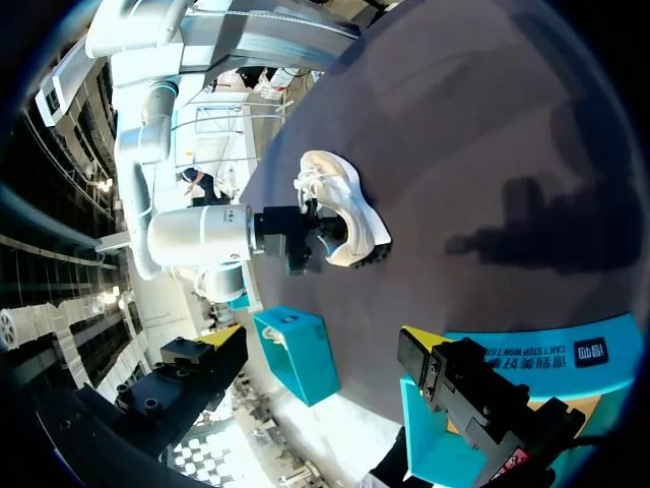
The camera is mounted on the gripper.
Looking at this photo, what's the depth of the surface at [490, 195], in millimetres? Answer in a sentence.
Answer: Looking through the camera, the surface at [490, 195] is about 224 millimetres away.
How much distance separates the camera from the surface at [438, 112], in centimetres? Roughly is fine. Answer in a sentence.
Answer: The camera is separated from the surface at [438, 112] by 25 centimetres.
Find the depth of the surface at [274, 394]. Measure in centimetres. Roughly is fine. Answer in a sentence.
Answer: The distance between the lens and the surface at [274, 394] is 521 centimetres.
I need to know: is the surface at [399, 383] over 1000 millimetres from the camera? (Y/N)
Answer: N
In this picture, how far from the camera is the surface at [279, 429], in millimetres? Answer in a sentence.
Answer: The camera sees the surface at [279, 429] at a depth of 7074 millimetres.
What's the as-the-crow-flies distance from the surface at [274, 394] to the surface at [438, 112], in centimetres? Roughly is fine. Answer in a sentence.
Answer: Between the surface at [274, 394] and the surface at [438, 112], the distance is 693 centimetres.
